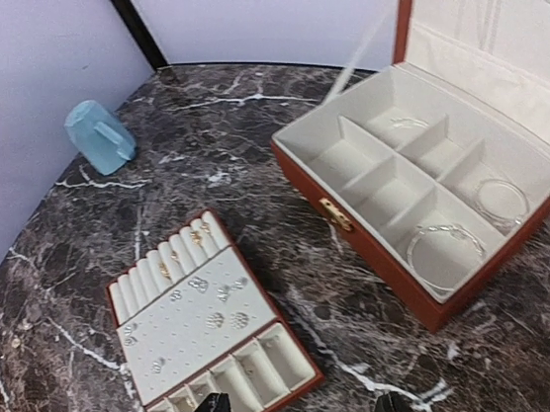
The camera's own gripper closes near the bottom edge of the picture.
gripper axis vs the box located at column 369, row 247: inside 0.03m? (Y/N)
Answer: N
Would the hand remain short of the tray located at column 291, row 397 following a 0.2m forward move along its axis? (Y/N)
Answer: N
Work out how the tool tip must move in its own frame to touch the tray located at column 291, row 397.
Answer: left 0.8cm / down 12.1cm / forward 9.8cm
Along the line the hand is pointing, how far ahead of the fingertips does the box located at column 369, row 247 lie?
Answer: 16.8cm
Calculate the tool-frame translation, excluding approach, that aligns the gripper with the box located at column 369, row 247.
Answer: right 5.1cm / down 3.1cm
